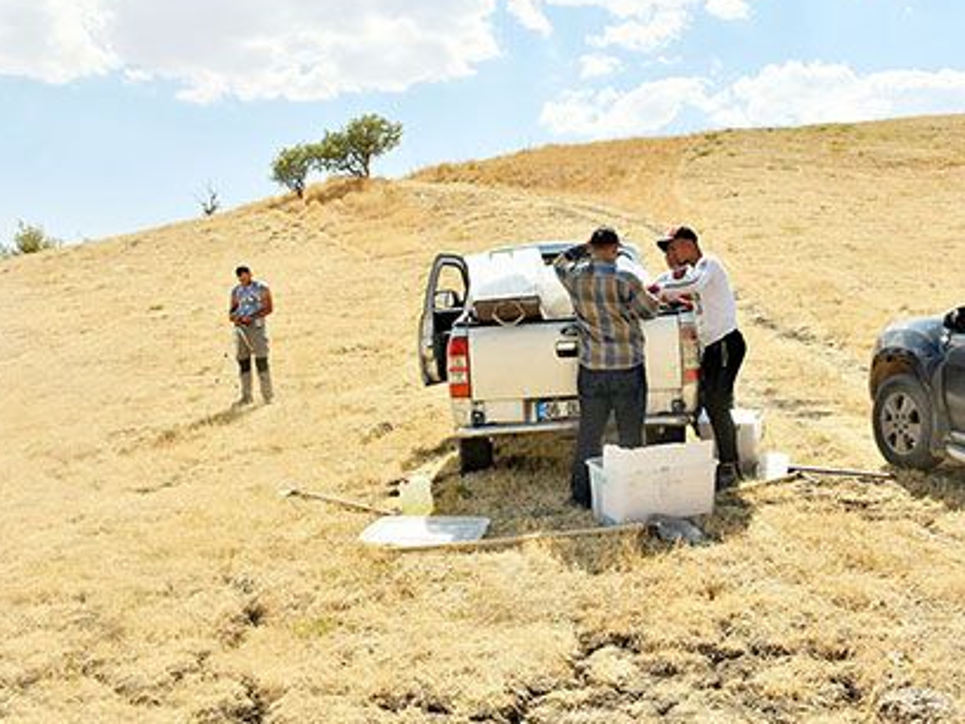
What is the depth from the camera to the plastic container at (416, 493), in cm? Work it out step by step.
Edge pixels: (416, 475), (416, 515)
True size parallel to the image plane ≈ 29.9 cm
Size in the image = 515 - 475 = 40 px
Focal length ≈ 1010 px
Distance from the camera = focal length · true size / size in the image = 1010 · 29.9 / 40 = 755.0 cm
